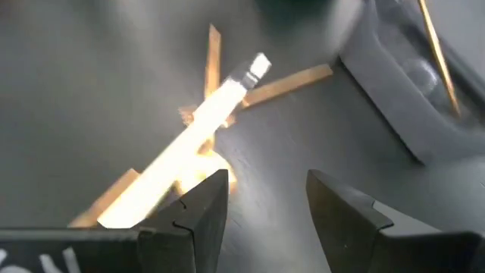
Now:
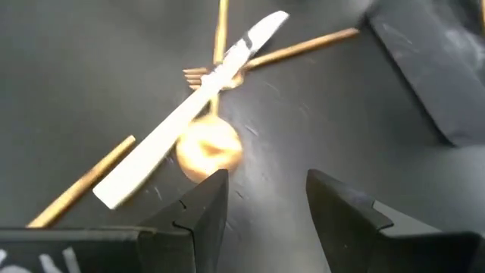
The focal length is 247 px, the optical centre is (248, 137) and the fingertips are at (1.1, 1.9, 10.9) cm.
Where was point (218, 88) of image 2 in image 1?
[213, 127]
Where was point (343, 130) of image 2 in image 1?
[328, 157]
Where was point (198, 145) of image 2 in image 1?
[196, 177]
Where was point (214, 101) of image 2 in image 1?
[211, 140]
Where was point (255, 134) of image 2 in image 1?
[247, 165]
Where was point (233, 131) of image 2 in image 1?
[227, 164]
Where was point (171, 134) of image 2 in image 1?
[172, 167]
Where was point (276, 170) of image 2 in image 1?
[269, 197]
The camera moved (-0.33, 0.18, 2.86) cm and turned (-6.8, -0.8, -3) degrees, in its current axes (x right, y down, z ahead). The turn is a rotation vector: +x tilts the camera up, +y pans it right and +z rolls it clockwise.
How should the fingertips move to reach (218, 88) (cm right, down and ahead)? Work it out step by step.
Match in image 1: (213, 127)
Lens distortion: small
Without the rotation = (213, 127) rotated by (6.8, 0.8, 3) degrees = (217, 96)
Shift in y = 96 - 88 = 8 px, too small to triangulate
Depth by eye: about 20.0 cm
Right of the camera = (x - centre x) * depth / focal length = (218 - 248) * 20.0 / 247 = -2.4 cm
Down from the camera = (y - centre y) * depth / focal length = (88 - 137) * 20.0 / 247 = -4.0 cm
From the fingertips = (right, down, depth) - fingertips = (-2.4, -4.0, 20.0) - (1.1, 1.9, 10.9) = (-3.5, -5.9, 9.1) cm
Between the fingers? no
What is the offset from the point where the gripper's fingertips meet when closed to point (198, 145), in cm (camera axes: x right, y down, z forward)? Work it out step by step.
Match in image 1: (196, 177)
Lens distortion: small
Without the rotation = (196, 177) rotated by (6.8, 0.8, 3) degrees = (199, 145)
Shift in x = 199 - 198 = 1 px, too small to triangulate
Depth by eye: about 19.0 cm
Right of the camera = (x - centre x) * depth / focal length = (198 - 248) * 19.0 / 247 = -3.8 cm
Down from the camera = (y - centre y) * depth / focal length = (145 - 137) * 19.0 / 247 = 0.6 cm
From the fingertips = (right, down, depth) - fingertips = (-3.8, 0.6, 19.0) - (1.1, 1.9, 10.9) = (-4.9, -1.3, 8.1) cm
Between the fingers? no
